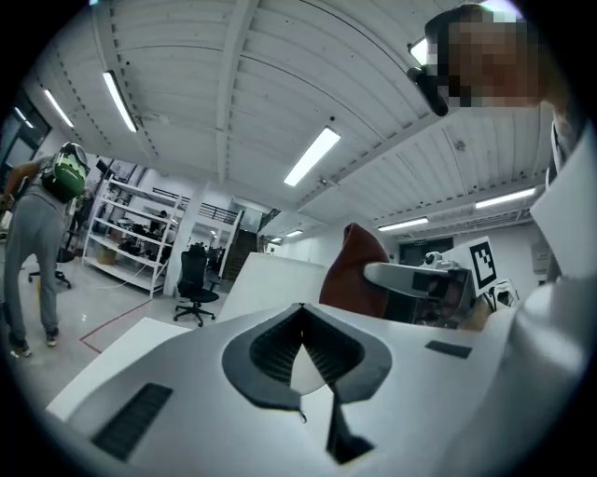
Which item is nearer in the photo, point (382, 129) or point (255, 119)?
point (382, 129)

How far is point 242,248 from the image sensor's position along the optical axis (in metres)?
5.145

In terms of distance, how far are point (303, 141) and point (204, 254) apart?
239.7cm

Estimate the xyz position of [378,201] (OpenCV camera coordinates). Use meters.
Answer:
(1.734, -0.773, 2.812)

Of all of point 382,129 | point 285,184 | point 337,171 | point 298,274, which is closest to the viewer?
point 298,274

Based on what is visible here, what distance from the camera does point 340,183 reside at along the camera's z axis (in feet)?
7.587

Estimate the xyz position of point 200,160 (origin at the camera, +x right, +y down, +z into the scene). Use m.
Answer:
(-2.171, -1.669, 2.481)

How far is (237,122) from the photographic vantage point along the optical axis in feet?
5.273

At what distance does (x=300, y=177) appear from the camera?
2015mm

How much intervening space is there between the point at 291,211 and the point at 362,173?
2026 millimetres

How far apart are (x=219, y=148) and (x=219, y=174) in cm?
80.7

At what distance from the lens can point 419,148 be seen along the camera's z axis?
54.02 inches

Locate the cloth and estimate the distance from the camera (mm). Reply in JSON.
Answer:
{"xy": [360, 270], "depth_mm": 159}

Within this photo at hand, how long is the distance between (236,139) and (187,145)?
1184 millimetres

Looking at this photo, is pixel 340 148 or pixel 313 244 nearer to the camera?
pixel 340 148

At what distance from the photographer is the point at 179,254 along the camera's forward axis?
2.351 m

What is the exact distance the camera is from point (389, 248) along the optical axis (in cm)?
389.1

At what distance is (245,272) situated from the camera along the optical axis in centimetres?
19.8
